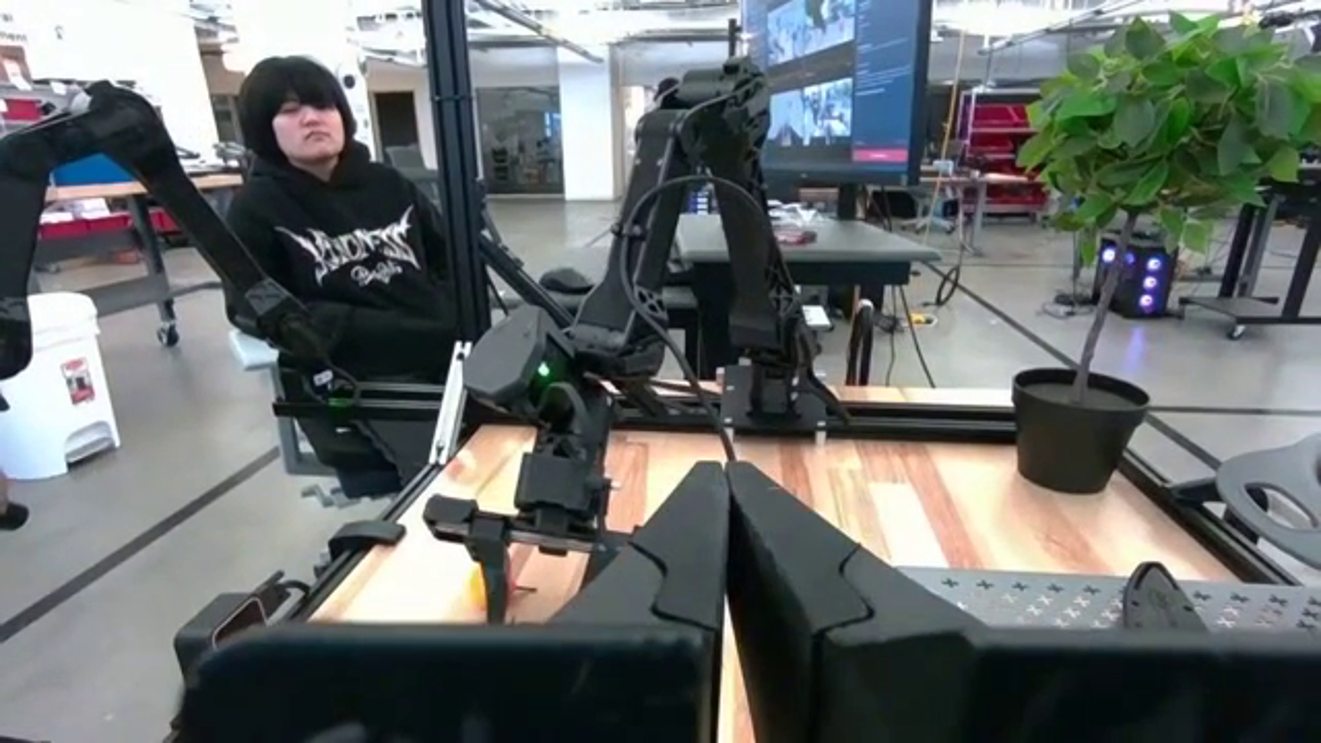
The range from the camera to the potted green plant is 50.2 centimetres.
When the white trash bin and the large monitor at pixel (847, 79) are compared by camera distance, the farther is the white trash bin.
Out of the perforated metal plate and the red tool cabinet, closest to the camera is the perforated metal plate.
